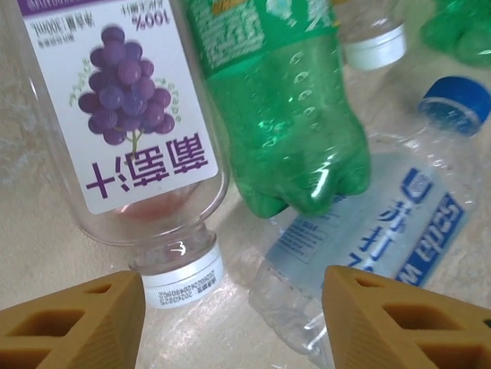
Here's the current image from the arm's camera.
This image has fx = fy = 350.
wrist frame vert delta from the tool axis to the grape-label bottle near (94, 16)	up 6.2 cm
fingertips to the green bottle near (262, 18)	9.1 cm
forward reach from the jaw tips to the grape-label bottle near (94, 16)	6.9 cm
the grape-label bottle near (94, 16) offset from gripper (L/R)	left 5.1 cm
